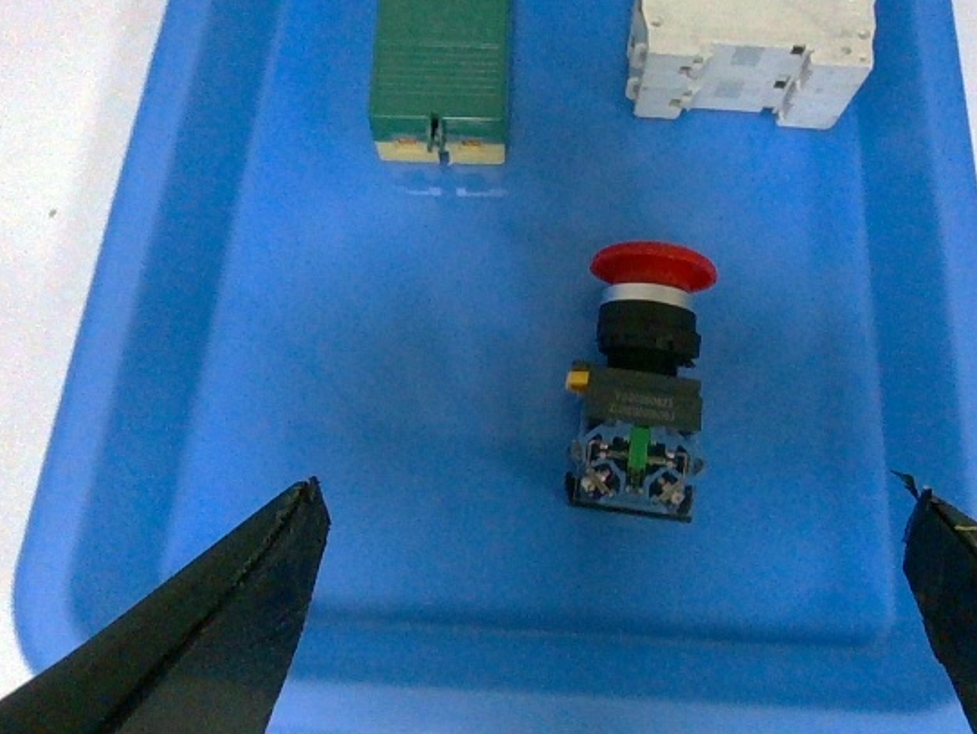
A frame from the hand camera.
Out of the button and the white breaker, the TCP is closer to the button.
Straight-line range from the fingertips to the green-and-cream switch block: 17.7 centimeters.
